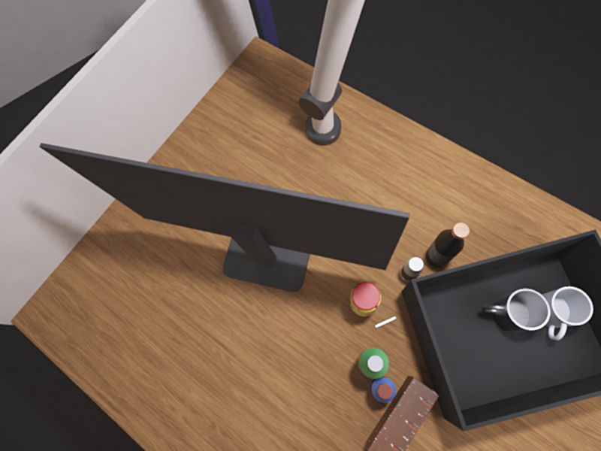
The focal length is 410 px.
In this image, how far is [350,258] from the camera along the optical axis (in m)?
0.904

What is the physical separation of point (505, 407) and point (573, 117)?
5.545 ft

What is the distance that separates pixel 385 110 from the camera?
119.3cm

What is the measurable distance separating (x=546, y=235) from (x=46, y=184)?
1229mm

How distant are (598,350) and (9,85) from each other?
2.871m

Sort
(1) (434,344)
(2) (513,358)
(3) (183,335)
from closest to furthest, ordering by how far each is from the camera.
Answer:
(1) (434,344)
(2) (513,358)
(3) (183,335)

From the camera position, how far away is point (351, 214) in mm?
621

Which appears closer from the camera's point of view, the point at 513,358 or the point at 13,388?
the point at 513,358

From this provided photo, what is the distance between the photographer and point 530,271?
3.325 ft

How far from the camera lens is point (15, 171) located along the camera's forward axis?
34.94 inches

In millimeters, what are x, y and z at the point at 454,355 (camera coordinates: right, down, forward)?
(365, 307, 975)

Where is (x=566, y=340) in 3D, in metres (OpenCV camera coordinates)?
(0.619, 0.267, 0.959)

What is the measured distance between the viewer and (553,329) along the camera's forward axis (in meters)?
0.944

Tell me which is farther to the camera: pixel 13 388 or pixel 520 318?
pixel 13 388

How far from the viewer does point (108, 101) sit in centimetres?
99.0

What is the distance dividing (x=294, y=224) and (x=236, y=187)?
0.514 ft

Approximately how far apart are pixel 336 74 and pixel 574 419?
92.3 cm

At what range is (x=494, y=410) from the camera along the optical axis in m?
0.851

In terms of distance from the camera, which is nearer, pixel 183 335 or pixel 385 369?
pixel 385 369

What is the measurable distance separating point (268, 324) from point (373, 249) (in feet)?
1.307

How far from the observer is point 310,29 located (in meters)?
2.296

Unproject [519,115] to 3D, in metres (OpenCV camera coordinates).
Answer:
(1.068, -0.536, 2.007)

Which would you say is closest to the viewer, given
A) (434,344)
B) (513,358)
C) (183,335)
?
(434,344)
